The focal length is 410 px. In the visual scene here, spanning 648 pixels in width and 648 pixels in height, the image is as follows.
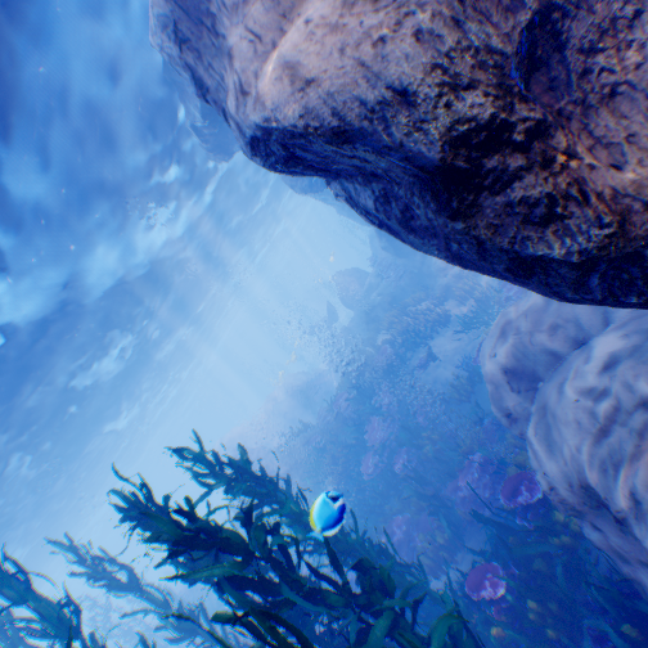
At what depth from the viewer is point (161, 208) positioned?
51.9 ft

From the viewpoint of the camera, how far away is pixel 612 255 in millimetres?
2538

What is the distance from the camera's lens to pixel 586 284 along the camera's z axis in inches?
110

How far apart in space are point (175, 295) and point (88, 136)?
1538cm

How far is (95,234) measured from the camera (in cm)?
1265

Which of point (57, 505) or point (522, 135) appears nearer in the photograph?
point (522, 135)

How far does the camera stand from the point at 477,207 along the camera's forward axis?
264cm

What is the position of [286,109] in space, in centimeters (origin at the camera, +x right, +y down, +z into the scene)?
(-26, -148, 279)

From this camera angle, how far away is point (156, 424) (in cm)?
4960

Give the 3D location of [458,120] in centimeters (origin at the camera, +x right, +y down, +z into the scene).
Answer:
(80, -122, 245)

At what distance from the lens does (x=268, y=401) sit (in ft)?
110

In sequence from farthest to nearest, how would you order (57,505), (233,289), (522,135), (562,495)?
(233,289) → (57,505) → (562,495) → (522,135)

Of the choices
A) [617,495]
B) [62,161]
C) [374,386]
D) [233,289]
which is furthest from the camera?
[233,289]

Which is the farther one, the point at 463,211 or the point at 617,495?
the point at 617,495

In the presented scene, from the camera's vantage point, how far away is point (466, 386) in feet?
44.4

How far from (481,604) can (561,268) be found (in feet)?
22.9

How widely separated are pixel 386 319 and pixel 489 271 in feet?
55.3

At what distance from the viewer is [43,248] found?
10720mm

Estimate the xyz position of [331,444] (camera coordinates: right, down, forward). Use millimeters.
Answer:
(286, 5206, 18046)

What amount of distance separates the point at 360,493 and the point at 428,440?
12.8ft

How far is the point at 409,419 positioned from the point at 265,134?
13.1 meters

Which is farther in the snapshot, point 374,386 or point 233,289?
point 233,289

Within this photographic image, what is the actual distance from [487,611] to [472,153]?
7346mm
